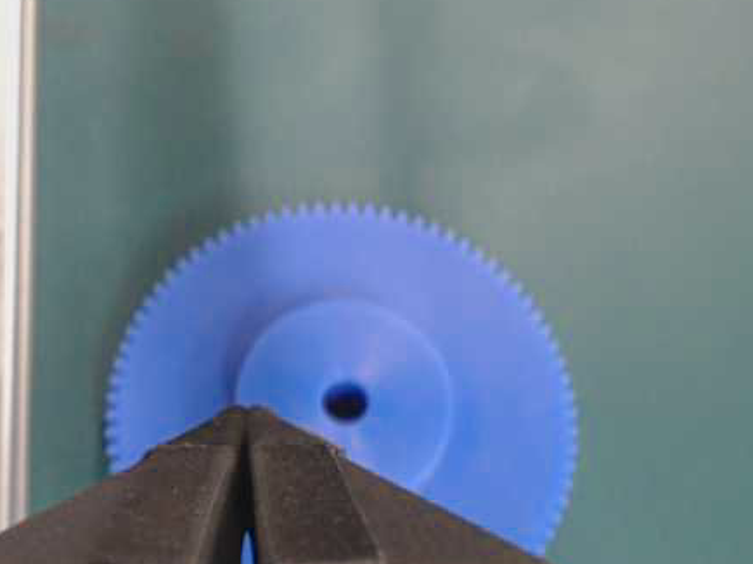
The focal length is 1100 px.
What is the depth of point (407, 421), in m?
0.274
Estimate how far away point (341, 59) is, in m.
0.338
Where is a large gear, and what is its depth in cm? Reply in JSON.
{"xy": [359, 320], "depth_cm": 28.4}
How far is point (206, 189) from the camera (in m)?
0.320
